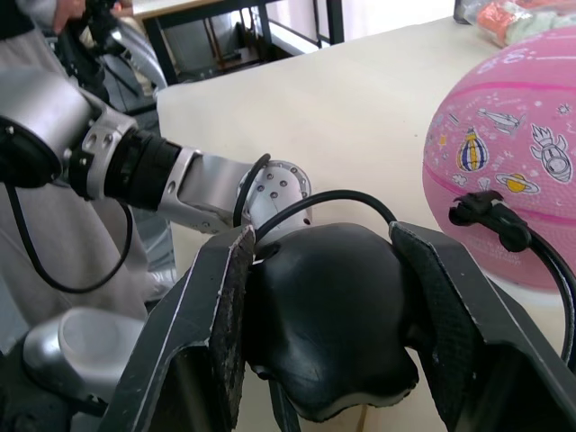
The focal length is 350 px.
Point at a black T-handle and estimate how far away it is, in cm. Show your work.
Position in the image: (328, 315)
Edges: (245, 326), (412, 318)
Size in pixels = sqrt((412 - 245)^2 + (326 - 318)^2) = 167 px
Actual size: about 3.7 cm
Depth = focal length * actual size / size in pixels = 350 * 3.7 / 167 = 7.8 cm
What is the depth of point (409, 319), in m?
0.072
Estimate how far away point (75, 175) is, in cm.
25.3
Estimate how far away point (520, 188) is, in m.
0.194
